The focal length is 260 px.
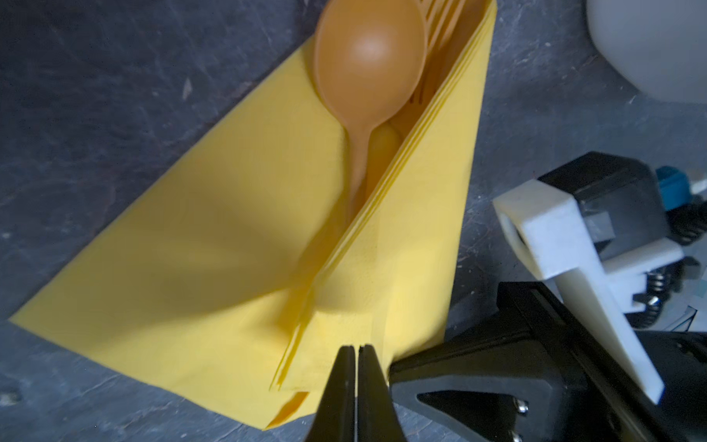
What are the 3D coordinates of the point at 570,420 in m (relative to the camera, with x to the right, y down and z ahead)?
(0.097, 0.083, 0.118)

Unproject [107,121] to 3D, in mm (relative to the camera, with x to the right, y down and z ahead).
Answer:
(-73, -28, 77)

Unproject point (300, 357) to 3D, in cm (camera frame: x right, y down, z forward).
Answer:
(-2.3, 5.6, 11.6)

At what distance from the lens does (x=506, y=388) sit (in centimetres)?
12.3

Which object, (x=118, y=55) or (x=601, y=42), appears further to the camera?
(x=601, y=42)

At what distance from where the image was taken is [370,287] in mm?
114

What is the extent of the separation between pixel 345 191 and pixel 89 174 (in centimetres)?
8.3

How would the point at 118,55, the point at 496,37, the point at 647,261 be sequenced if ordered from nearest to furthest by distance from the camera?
the point at 118,55 → the point at 647,261 → the point at 496,37

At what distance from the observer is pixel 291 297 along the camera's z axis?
0.117 m

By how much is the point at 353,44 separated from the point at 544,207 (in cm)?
8.9

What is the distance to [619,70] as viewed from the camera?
156 mm

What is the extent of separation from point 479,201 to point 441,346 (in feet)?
0.263

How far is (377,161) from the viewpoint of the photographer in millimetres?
103

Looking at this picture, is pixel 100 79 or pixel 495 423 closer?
pixel 100 79

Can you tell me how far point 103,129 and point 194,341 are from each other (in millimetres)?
77

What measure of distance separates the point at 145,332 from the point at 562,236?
0.160 m

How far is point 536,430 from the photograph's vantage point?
12.4 centimetres

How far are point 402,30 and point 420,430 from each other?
9.41 inches

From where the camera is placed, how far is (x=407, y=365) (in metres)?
0.149

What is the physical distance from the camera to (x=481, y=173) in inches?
5.63

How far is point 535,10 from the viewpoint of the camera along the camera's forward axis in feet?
0.407

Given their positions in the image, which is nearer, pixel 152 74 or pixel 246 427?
pixel 152 74

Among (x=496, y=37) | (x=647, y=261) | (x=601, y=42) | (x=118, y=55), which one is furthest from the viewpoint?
(x=601, y=42)
